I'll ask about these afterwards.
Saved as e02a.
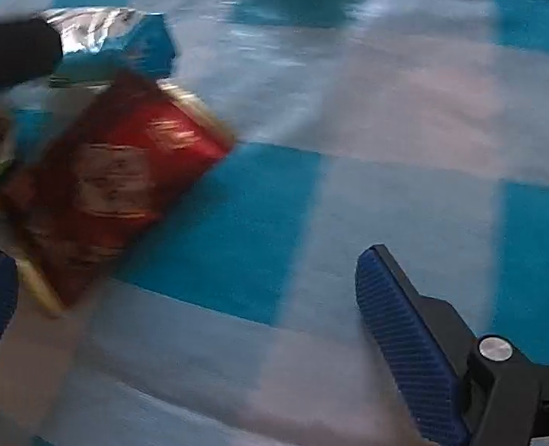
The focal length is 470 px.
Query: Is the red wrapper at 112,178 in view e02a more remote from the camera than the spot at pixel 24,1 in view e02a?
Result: no
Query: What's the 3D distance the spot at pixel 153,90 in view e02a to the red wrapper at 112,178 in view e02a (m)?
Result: about 0.030 m
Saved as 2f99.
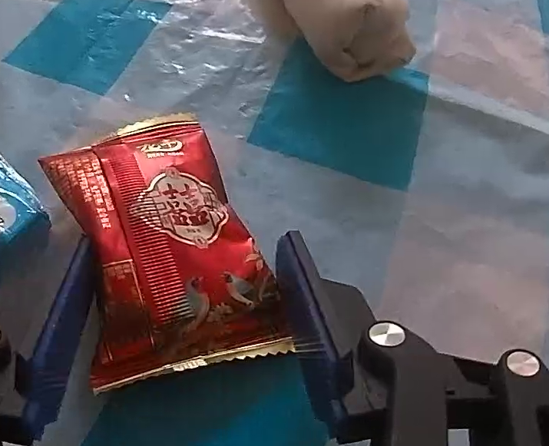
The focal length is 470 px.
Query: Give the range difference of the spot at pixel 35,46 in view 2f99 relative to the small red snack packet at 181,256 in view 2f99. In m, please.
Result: about 0.053 m
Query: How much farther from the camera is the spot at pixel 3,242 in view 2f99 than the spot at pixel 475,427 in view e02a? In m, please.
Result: 0.054 m
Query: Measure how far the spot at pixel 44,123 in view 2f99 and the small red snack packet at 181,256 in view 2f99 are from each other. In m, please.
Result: about 0.082 m
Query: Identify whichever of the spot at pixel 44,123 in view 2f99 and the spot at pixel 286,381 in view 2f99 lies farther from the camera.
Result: the spot at pixel 44,123 in view 2f99
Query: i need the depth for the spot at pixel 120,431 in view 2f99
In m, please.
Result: about 0.112 m
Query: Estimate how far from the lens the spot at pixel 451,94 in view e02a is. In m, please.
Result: about 0.153 m
